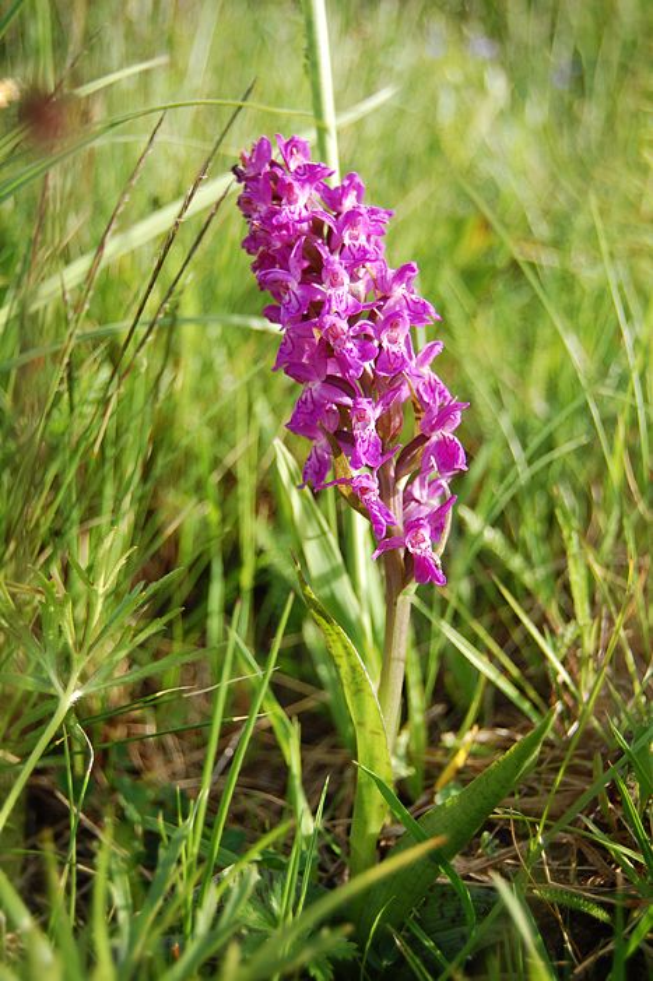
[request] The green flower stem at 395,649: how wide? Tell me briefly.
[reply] About 0.4 cm across.
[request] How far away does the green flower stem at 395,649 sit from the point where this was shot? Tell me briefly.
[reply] About 26.9 cm.
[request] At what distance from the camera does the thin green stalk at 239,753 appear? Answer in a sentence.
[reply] The camera is 23.5 cm from the thin green stalk at 239,753.
